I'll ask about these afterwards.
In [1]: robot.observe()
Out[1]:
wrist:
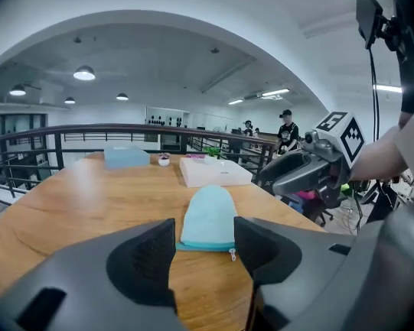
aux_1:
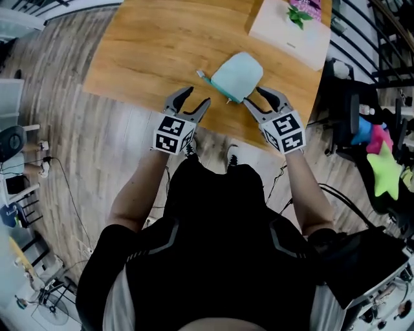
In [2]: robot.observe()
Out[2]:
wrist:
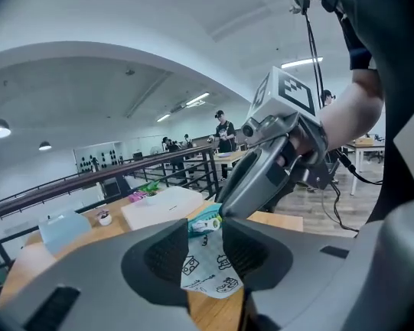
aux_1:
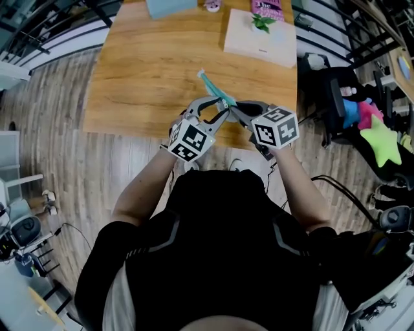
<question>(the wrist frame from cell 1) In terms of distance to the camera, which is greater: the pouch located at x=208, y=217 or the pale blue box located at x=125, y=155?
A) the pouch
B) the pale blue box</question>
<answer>B</answer>
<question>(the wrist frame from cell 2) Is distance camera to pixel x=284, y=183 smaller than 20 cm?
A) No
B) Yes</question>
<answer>B</answer>
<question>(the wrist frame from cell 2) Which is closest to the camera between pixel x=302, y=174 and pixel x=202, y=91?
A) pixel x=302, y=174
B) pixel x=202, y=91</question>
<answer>A</answer>
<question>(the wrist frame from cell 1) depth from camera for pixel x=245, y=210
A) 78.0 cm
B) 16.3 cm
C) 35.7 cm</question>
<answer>C</answer>
